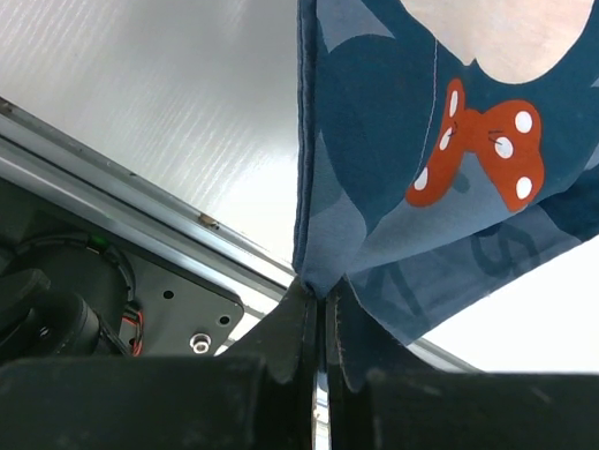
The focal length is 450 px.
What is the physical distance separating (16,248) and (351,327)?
21.8 cm

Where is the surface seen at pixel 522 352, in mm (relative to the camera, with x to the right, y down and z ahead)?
(193, 110, 380)

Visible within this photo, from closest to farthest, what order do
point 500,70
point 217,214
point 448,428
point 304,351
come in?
point 448,428 → point 304,351 → point 500,70 → point 217,214

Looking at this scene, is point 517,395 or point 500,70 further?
point 500,70

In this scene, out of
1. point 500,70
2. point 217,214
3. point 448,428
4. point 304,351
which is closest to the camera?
point 448,428

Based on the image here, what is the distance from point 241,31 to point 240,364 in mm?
221

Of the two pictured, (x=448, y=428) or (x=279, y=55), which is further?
(x=279, y=55)

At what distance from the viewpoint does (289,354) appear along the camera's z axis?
80mm

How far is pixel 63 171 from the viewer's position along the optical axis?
24.7 centimetres

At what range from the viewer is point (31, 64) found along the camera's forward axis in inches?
8.52

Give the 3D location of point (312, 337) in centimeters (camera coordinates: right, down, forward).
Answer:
(0.3, 2.3, 9.1)

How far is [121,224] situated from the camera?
0.259 meters

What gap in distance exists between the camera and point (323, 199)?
0.121 m

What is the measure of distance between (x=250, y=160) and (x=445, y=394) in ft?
0.769

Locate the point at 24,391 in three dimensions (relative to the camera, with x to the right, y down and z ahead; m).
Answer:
(-0.020, 0.012, 0.034)

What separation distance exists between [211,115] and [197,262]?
9.1 centimetres

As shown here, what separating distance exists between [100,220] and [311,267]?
17.9 cm

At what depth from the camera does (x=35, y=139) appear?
0.771ft

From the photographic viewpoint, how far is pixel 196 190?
260 mm

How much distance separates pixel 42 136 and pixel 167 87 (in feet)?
0.228

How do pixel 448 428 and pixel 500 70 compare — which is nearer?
pixel 448 428

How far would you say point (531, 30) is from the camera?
201mm

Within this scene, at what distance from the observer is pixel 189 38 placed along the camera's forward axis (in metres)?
0.224
